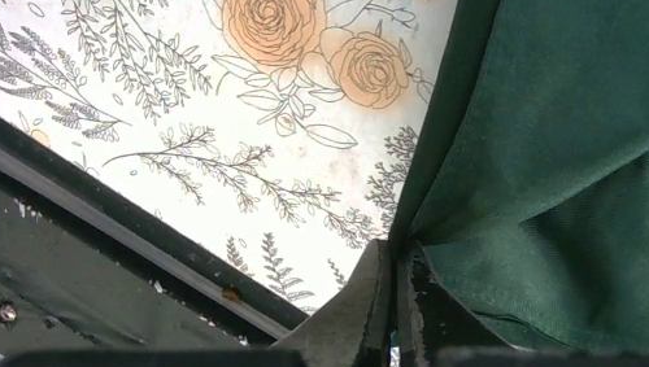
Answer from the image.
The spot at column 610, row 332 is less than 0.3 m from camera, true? yes
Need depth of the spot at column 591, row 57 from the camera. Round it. Close to 0.17 m.
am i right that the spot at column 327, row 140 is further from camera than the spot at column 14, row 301 no
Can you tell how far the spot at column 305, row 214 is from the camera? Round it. It's roughly 0.23 m from the lens.
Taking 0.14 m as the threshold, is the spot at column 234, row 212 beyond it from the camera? yes
